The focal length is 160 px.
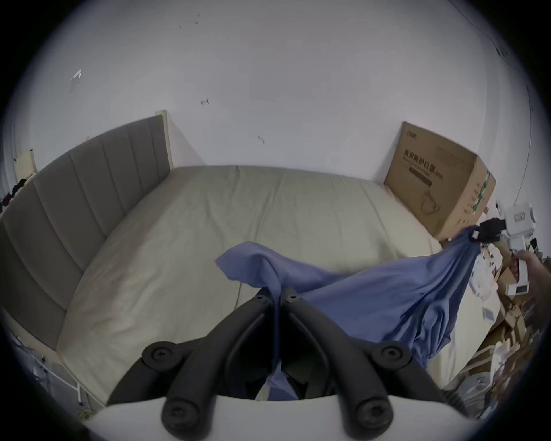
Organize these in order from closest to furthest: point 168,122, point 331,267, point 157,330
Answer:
point 157,330
point 331,267
point 168,122

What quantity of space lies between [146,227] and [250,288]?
17.19 inches

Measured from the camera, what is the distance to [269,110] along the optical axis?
76.0 centimetres

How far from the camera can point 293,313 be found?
0.076m

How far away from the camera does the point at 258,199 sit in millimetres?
655

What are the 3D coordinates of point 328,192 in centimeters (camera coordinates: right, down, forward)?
(25.6, -13.9, 76.2)

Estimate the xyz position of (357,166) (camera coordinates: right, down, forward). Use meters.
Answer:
(0.549, -0.371, 0.978)

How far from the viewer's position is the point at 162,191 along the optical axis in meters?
0.654

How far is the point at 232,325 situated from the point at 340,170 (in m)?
1.109

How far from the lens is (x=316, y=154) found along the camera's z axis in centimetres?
92.8

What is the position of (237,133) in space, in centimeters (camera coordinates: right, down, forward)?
(-22.1, -49.9, 83.3)

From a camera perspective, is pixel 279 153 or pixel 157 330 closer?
pixel 157 330

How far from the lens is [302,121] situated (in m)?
0.803

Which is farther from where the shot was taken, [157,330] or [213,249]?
[213,249]

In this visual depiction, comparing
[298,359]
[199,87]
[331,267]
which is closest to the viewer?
[298,359]

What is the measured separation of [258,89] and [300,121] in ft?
0.977

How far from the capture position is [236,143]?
0.870 meters

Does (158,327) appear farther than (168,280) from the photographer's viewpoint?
No

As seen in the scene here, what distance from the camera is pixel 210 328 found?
0.881 ft

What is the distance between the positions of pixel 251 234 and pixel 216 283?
0.189 metres

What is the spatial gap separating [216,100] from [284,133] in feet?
1.431

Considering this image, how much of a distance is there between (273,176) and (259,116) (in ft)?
1.157

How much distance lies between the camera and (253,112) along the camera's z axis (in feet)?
2.502
